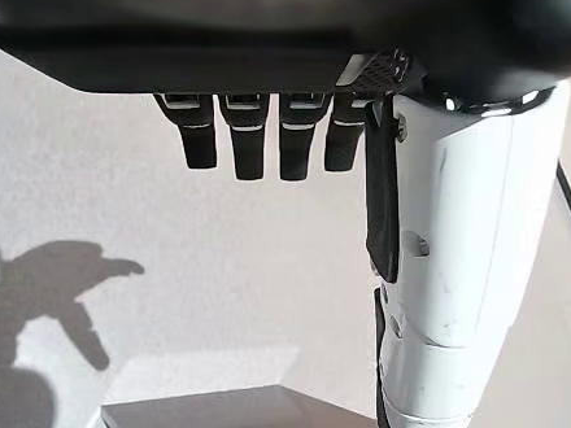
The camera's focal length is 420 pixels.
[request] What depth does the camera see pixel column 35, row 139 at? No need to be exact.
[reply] approx. 57 cm
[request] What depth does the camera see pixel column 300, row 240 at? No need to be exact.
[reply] approx. 80 cm
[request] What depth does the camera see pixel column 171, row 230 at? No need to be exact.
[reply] approx. 65 cm
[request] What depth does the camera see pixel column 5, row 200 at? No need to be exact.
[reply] approx. 52 cm
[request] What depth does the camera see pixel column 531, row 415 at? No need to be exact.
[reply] approx. 104 cm
